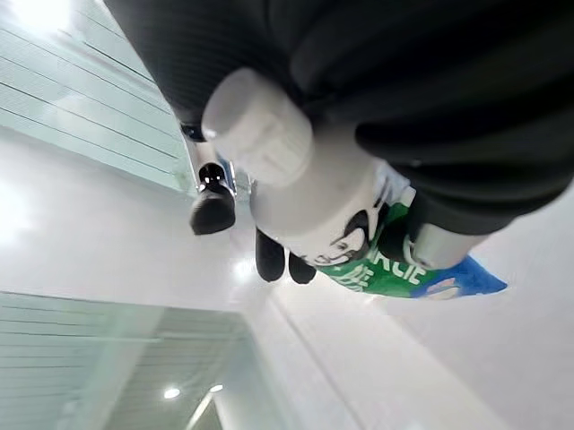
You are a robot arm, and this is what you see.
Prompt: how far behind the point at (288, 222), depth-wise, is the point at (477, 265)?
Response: approximately 2 in

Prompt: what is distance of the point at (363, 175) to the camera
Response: approximately 3 in

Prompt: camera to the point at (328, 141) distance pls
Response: approximately 3 in

